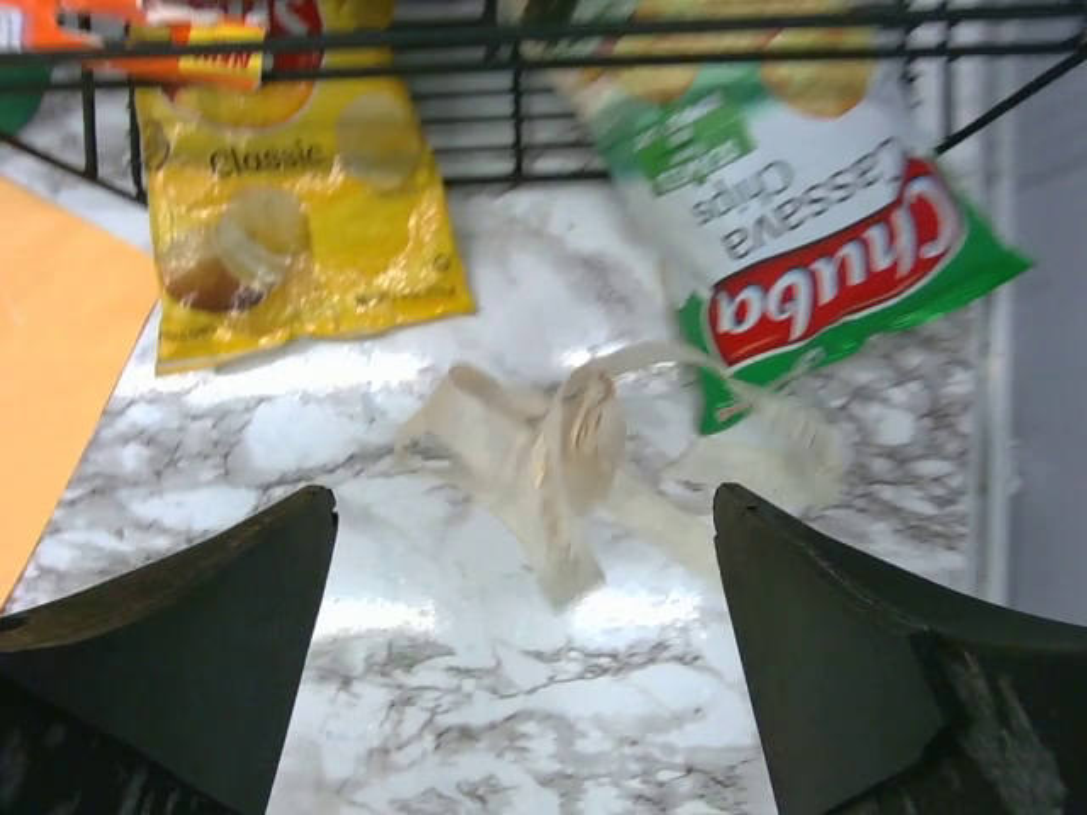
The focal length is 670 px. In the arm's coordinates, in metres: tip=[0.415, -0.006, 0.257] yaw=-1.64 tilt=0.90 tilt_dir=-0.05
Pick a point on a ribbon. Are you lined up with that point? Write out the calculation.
Ribbon: pixel (537, 457)
Spot straight below the gripper: (544, 458)
Gap right in the picture ≈ -0.003 m
Gap up in the picture ≈ 0.001 m
Picture right, in the arm's axes = (cos(yaw), sin(yaw)) = (cos(-1.64), sin(-1.64)) = (-0.069, -0.998)
Picture up, in the arm's axes = (-sin(yaw), cos(yaw)) = (0.998, -0.069)
Move = gap right * picture right + gap up * picture up = -0.003 * (-0.069, -0.998) + 0.001 * (0.998, -0.069) = (0.001, 0.003) m
Target = tip + move = (0.415, -0.006) + (0.001, 0.003) = (0.416, -0.003) m
Distance to move = sqrt(0.001^2 + 0.003^2) = 0.003 m
Lined up (within 0.02 m)? 0.003 < 0.02, so yes
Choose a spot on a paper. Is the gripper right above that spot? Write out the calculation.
Paper: pixel (77, 287)
Spot straight below the gripper: (544, 458)
Gap right in the picture ≈ -0.270 m
Gap up in the picture ≈ 0.101 m
Picture right, in the arm's axes = (cos(yaw), sin(yaw)) = (cos(-1.64), sin(-1.64)) = (-0.069, -0.998)
Picture up, in the arm's axes = (-sin(yaw), cos(yaw)) = (0.998, -0.069)
Move = gap right * picture right + gap up * picture up = -0.270 * (-0.069, -0.998) + 0.101 * (0.998, -0.069) = (0.119, 0.262) m
Target = tip + move = (0.415, -0.006) + (0.119, 0.262) = (0.534, 0.256) m
Distance to move = sqrt(0.119^2 + 0.262^2) = 0.288 m
Lined up (within 0.02 m)? 0.288 >= 0.02, so no
